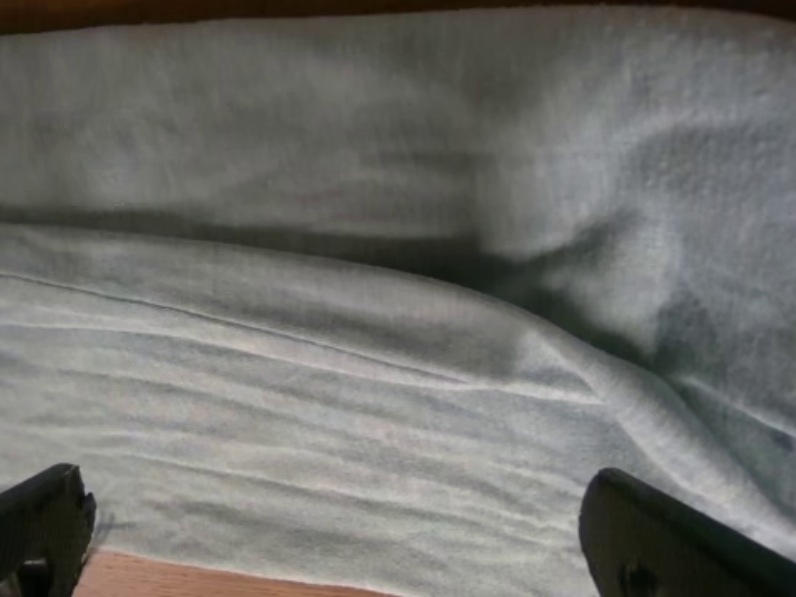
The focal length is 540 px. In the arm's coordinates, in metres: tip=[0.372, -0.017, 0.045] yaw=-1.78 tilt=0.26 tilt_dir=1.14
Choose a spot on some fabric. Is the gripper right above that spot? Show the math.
Fabric: pixel (345, 274)
Where the gripper would land: (386, 354)
Error right in the picture ≈ -0.011 m
Error up in the picture ≈ 0.021 m
Picture right, in the arm's axes = (cos(yaw), sin(yaw)) = (cos(-1.78), sin(-1.78)) = (-0.208, -0.978)
Picture up, in the arm's axes = (-sin(yaw), cos(yaw)) = (0.978, -0.208)
Move = error right × picture right + error up × picture up = -0.011 × (-0.208, -0.978) + 0.021 × (0.978, -0.208) = (0.023, 0.006) m
Target = tip + move = (0.372, -0.017) + (0.023, 0.006) = (0.395, -0.011) m
Distance to move = √(0.023² + 0.006²) = 0.024 m
Lined up (within 0.02 m)? 0.024 ≥ 0.02, so no
